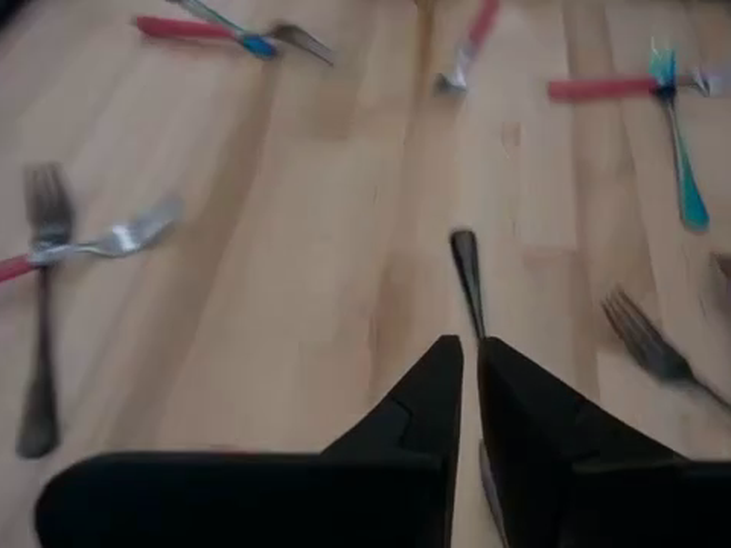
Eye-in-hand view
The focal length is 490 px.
**Question:** Trimming one side off the image so that the iridescent teal utensil @ (695, 215) is cut out, which side goes, the left or right?
**Answer:** right

**Question:** Starting from the middle of the photo, should the arm slide right or left to touch the dark fork @ (44, 192)?
**Answer:** left

**Question:** If someone crossed the iridescent teal utensil @ (695, 215) over to the gripper's opposite side, would it move left or right as seen by the camera?
**Answer:** left

